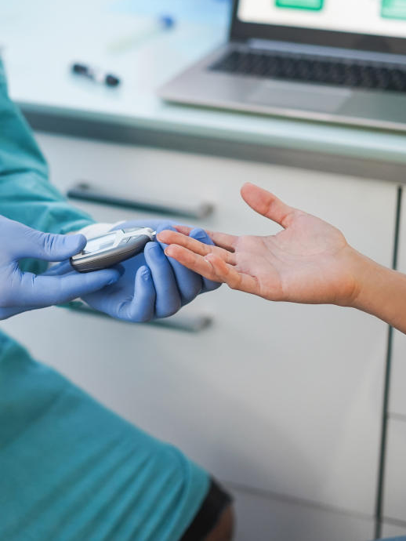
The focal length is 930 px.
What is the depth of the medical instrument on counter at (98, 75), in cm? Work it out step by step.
Edge pixels: (70, 66), (120, 83)
True size ≈ 7.9 cm
Size in the image = √((120 − 70)² + (83 − 66)²) = 53 px
Distance = focal length × true size / size in the image = 930 × 7.9 / 53 = 138.6 cm
